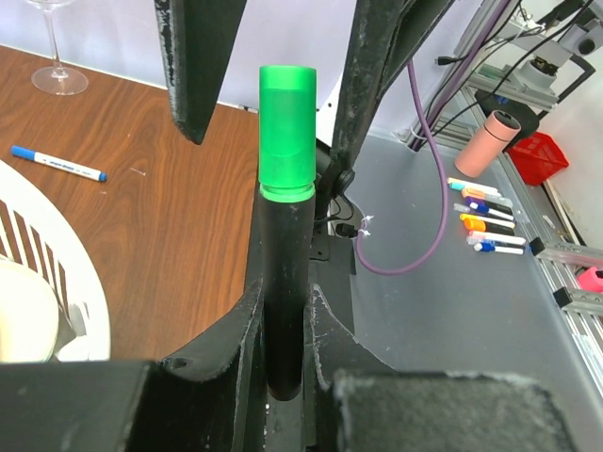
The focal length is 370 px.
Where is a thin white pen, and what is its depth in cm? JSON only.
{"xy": [56, 165], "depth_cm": 49.9}
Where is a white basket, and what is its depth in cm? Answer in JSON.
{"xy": [67, 282], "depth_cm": 29.8}
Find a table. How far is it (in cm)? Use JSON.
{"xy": [179, 236], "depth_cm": 49.7}
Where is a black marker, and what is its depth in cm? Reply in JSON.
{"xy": [284, 236], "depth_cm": 10.6}
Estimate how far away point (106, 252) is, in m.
0.45
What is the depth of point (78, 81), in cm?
62.6
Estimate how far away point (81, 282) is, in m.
0.27
